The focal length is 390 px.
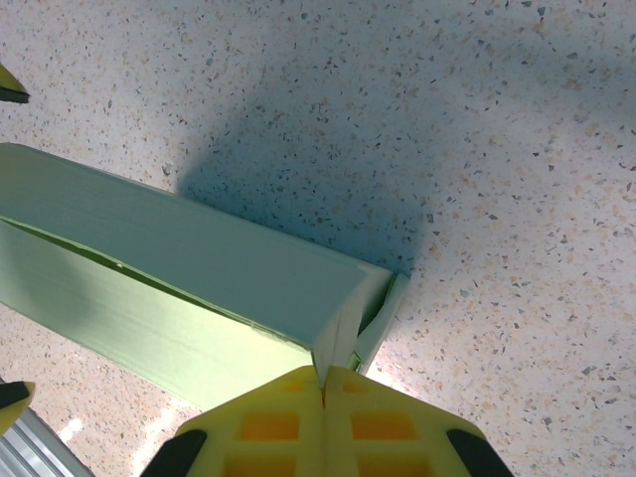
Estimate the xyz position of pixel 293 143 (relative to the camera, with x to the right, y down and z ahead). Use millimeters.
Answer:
(-14, -54, 213)

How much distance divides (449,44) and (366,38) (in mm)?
40

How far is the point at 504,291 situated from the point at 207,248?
0.142 m

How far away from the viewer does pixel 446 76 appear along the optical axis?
17.7 cm

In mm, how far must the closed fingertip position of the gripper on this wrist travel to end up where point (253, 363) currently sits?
28

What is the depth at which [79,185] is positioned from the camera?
0.133m

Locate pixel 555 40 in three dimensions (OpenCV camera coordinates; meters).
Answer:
(0.097, -0.084, 0.159)

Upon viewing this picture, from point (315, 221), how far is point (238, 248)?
0.359 ft

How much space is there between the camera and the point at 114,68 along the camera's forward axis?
25.4 cm

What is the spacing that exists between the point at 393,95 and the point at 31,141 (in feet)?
0.925

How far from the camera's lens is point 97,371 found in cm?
31.3

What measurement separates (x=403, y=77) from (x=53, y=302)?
0.581 feet

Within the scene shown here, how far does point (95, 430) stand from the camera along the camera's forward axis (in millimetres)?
327

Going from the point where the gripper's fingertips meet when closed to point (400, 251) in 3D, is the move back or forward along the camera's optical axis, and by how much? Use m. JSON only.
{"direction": "forward", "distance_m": 0.106}

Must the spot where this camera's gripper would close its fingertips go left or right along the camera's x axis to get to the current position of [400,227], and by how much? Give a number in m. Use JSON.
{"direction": "right", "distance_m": 0.040}

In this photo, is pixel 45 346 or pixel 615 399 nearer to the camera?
pixel 615 399

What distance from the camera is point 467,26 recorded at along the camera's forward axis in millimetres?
171

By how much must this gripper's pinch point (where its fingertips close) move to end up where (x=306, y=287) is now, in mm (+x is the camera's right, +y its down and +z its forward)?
(-5, -24, 2)

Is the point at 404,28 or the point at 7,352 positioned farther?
the point at 7,352

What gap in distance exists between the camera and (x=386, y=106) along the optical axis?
0.190 meters

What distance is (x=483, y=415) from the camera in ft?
0.644

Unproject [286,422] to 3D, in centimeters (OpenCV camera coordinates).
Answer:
(-0.6, 3.3, 7.1)

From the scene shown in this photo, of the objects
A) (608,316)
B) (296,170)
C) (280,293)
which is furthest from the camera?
(296,170)

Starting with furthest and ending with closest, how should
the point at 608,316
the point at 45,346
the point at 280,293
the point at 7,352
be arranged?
the point at 7,352 → the point at 45,346 → the point at 608,316 → the point at 280,293

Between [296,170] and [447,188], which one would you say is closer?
[447,188]

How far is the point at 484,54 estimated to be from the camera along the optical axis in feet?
0.558

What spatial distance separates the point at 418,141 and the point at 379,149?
0.065 ft
